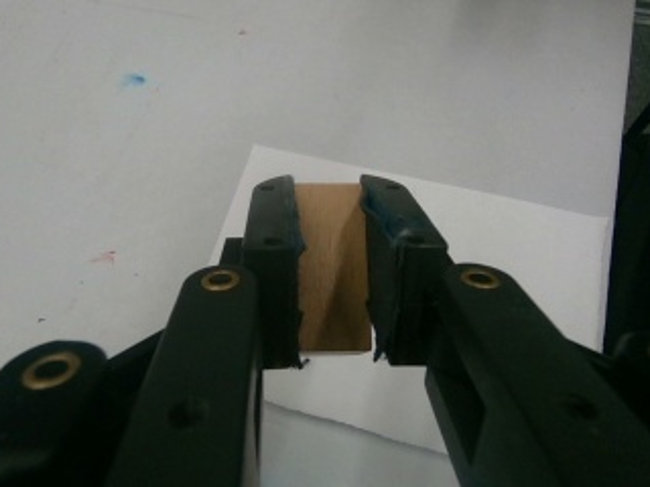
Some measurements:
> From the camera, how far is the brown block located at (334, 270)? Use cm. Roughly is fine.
Looks like 10 centimeters.
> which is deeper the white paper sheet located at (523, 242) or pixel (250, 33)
Looks like pixel (250, 33).
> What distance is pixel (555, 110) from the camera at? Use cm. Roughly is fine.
It's 20 centimeters away.
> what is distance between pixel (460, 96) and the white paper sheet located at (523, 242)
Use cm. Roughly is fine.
About 7 centimeters, straight-line.
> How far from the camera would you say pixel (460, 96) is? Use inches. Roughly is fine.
It's 8 inches away.
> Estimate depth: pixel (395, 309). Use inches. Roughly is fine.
I'd say 3 inches.
